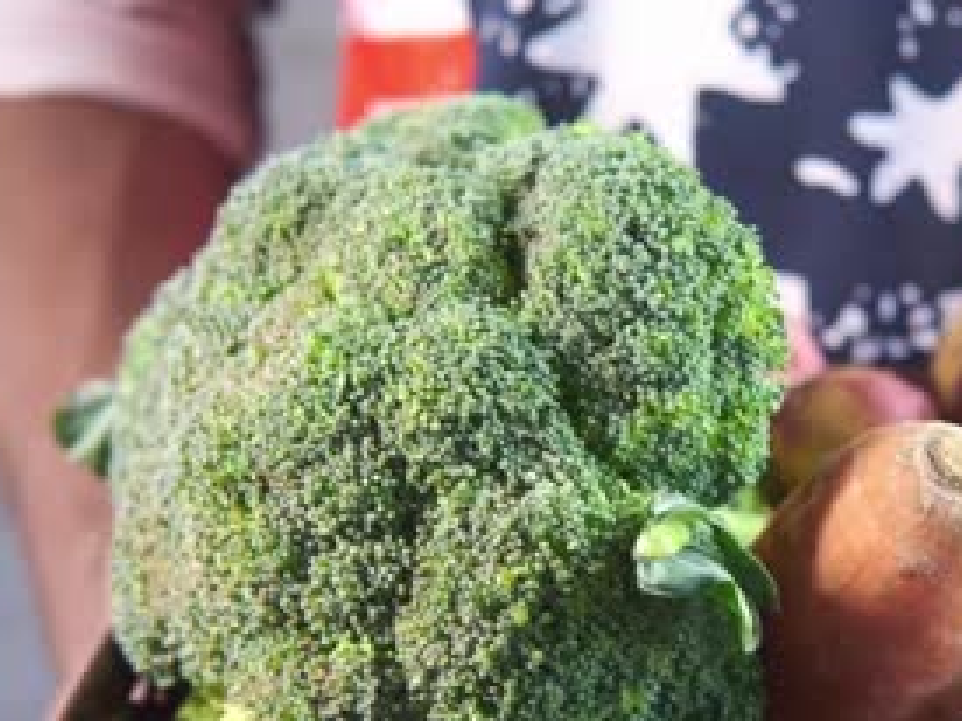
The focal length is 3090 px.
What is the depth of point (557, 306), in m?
0.670
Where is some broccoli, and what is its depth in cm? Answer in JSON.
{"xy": [446, 442], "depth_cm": 65.2}
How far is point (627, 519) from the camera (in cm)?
65.5
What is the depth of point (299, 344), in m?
0.669
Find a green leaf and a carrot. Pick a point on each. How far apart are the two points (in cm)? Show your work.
Green leaf: at (704, 565), depth: about 64.0 cm
Carrot: at (890, 575), depth: about 66.0 cm
Gap across the image: about 3.9 cm
Depth gap = 66.0 - 64.0 = 2.0 cm
Straight-line distance = sqrt(gap across the image^2 + depth gap^2) = sqrt(3.9^2 + 2.0^2) = 4.4 cm
